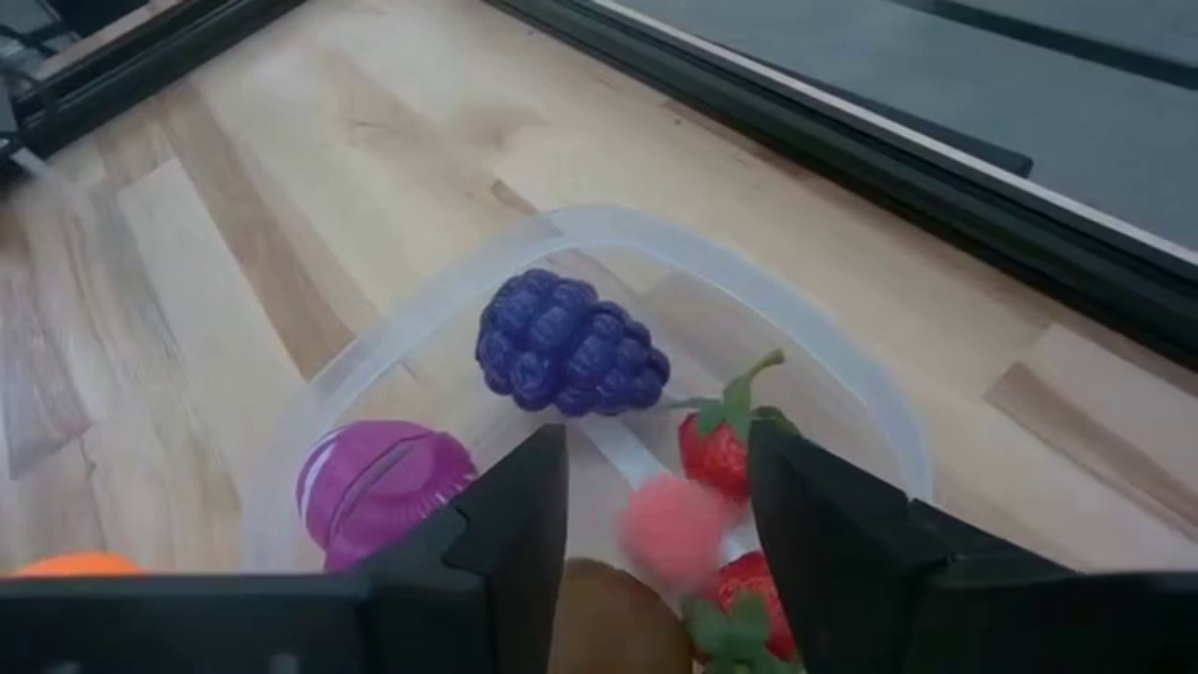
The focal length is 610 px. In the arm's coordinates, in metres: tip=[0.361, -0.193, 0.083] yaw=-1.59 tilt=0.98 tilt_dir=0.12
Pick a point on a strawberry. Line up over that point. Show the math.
Strawberry: at (714, 431)
Going straight down, the gripper lands at: (695, 564)
Gap right in the image ≈ 0.009 m
Gap up in the image ≈ 0.034 m
Image right, in the arm's axes = (cos(yaw), sin(yaw)) = (cos(-1.59), sin(-1.59)) = (-0.019, -1.000)
Image up, in the arm's axes = (-sin(yaw), cos(yaw)) = (1.000, -0.019)
Move = gap right * image right + gap up * image up = 0.009 * (-0.019, -1.000) + 0.034 * (1.000, -0.019) = (0.034, -0.010) m
Target = tip + move = (0.361, -0.193) + (0.034, -0.010) = (0.395, -0.203) m
Distance to move = sqrt(0.034^2 + (-0.010)^2) = 0.035 m
Lined up before moving (within 0.02 m)? 0.035 >= 0.02, so no
